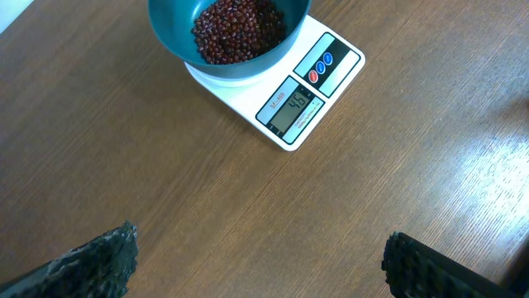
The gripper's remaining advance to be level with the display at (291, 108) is 23.9cm.
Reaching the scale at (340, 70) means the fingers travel 9.2cm to the right, 1.5cm up and 26.3cm forward.
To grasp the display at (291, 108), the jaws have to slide right.
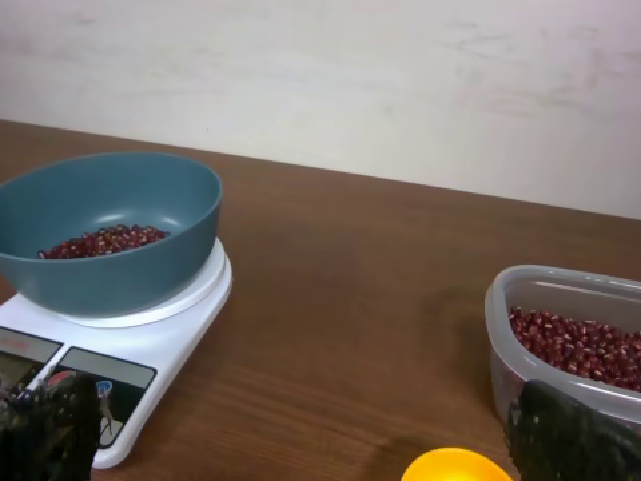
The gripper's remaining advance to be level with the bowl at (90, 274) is 15.2cm.
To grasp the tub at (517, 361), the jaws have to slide right.
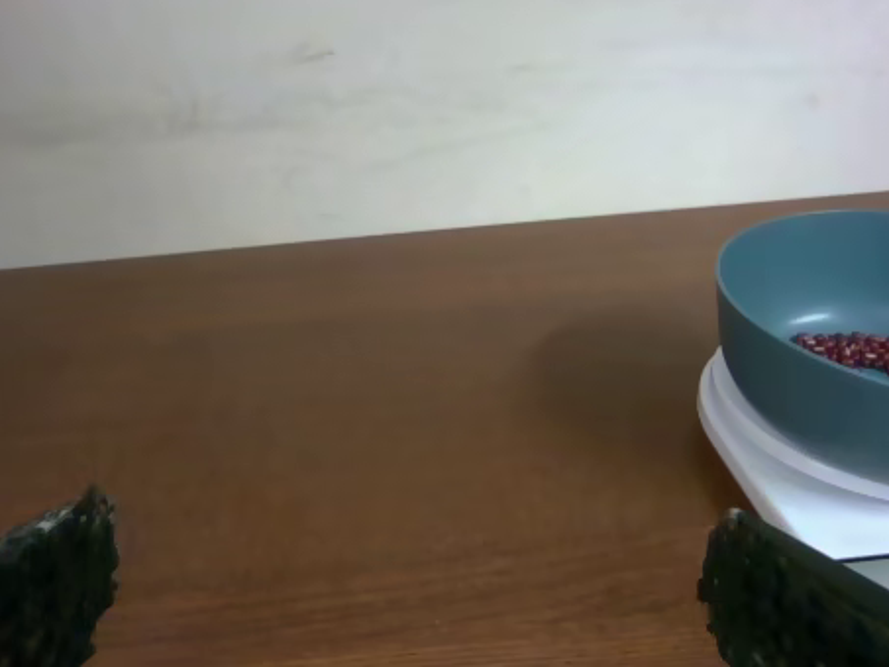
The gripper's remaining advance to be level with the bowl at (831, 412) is 13.4cm.
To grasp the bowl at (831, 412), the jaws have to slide right.
